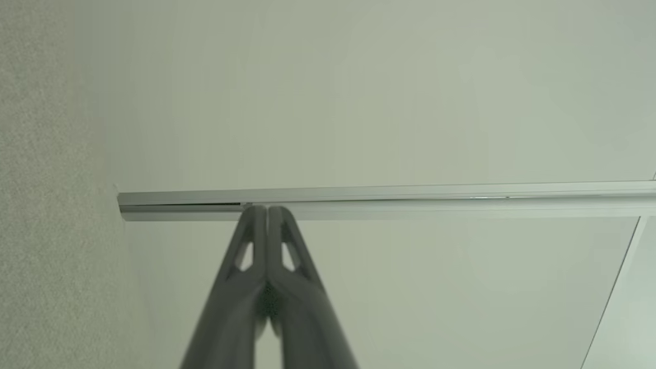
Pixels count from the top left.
farther from viewpoint the point at column 25, row 304 vs the point at column 199, row 18: the point at column 199, row 18
the point at column 591, row 220 depth: 87.0 centimetres
camera-to-point at column 595, row 73 distance: 73.2 centimetres
farther target (the point at column 32, row 171, the point at column 651, row 338): the point at column 651, row 338
the point at column 297, row 94 distance from viewpoint: 68.6 centimetres
